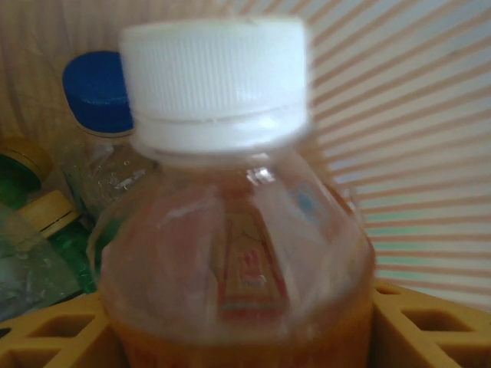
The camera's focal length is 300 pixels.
If the green bottle located at x=26, y=164 were pushed a little toward the right edge of the frame, would it get farther from the centre?
Answer:
no
If the green bottle located at x=26, y=164 were dragged vertically to the bottom of the photo, would the bottom-right quarter contain it?
Answer:
no
If this picture were projected onto a screen, which side would the blue cap located at x=94, y=87 be on for the audience in front: right or left?
Answer:
left
